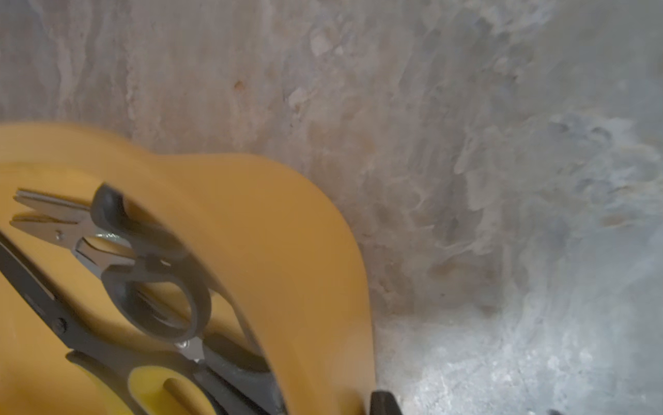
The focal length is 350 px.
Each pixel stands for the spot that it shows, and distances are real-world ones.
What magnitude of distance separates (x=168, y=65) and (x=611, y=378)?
17.0 centimetres

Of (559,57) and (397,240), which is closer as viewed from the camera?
(559,57)

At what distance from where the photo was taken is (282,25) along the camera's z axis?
108mm

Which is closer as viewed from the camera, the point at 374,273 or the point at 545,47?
the point at 545,47

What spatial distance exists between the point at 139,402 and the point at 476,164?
6.49 inches

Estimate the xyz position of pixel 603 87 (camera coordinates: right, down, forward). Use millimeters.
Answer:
(67, -28, 82)

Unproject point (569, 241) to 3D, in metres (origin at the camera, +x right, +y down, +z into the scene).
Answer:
(0.066, 0.009, 0.093)

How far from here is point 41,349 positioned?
0.618ft

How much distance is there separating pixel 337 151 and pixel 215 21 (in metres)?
0.057

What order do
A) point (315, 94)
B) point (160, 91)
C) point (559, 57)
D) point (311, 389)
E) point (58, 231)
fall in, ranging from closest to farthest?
point (311, 389)
point (559, 57)
point (315, 94)
point (160, 91)
point (58, 231)

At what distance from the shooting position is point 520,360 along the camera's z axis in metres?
0.105

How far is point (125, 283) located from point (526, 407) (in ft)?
0.498

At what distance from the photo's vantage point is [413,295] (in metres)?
0.113

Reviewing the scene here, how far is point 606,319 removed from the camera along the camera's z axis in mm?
94

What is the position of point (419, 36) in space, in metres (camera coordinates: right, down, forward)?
(0.025, -0.044, 0.095)

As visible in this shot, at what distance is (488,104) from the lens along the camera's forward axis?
9.2cm

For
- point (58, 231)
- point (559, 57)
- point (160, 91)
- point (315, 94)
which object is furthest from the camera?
point (58, 231)

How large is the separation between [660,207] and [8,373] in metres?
0.295

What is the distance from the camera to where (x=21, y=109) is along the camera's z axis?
15.8 centimetres

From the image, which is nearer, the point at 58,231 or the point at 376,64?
the point at 376,64

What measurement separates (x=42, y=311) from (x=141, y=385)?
5.9 centimetres

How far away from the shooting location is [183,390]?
0.158 metres

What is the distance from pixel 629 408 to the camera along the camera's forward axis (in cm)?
9.7
